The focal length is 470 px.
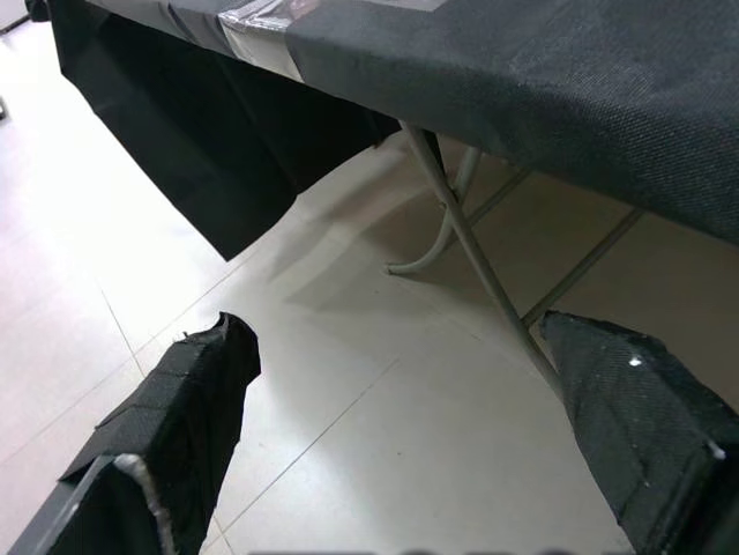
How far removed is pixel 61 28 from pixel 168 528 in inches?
30.73

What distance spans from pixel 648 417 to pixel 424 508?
0.726m

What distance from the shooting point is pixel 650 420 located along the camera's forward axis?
0.226 ft

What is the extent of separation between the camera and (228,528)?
2.558ft

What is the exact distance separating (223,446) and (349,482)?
2.463 feet

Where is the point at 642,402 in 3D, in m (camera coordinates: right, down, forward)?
(0.041, 0.019, 0.070)

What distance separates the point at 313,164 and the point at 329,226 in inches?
10.49

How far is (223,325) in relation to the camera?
0.284 ft

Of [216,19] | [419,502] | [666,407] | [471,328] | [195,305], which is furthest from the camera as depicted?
[195,305]

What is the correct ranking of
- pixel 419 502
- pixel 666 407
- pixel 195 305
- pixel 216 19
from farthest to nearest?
pixel 195 305
pixel 419 502
pixel 216 19
pixel 666 407

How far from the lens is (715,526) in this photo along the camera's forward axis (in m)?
0.063

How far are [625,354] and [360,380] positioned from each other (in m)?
0.820

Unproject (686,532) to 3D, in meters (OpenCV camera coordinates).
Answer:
(0.044, 0.036, 0.065)

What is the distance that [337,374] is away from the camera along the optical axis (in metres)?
0.896

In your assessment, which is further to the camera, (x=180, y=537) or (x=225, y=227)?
(x=225, y=227)

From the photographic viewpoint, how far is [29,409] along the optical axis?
1.101m

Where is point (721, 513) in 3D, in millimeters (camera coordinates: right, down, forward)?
(47, 32, 62)

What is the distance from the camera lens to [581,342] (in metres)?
0.088

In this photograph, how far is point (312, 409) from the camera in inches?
34.09

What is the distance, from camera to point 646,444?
70mm

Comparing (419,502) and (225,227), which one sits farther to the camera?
(225,227)

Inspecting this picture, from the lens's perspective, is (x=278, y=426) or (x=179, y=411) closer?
(x=179, y=411)
